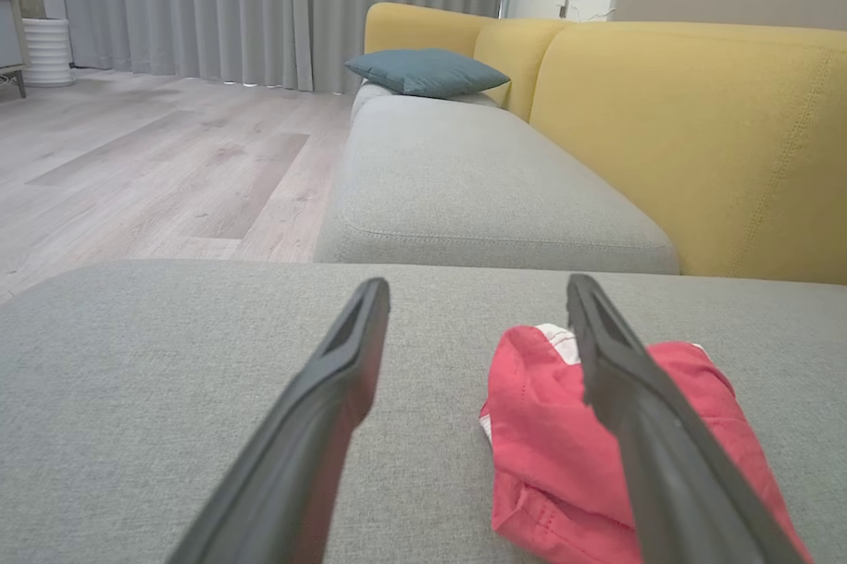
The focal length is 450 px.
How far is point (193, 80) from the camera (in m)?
3.222
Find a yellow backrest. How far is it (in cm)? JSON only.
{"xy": [765, 130], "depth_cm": 63.3}
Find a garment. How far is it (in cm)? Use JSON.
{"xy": [559, 507], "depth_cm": 18.9}
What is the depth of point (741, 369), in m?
0.351
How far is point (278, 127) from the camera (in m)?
2.360
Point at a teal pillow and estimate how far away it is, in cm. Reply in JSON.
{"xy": [427, 72], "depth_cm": 163.0}
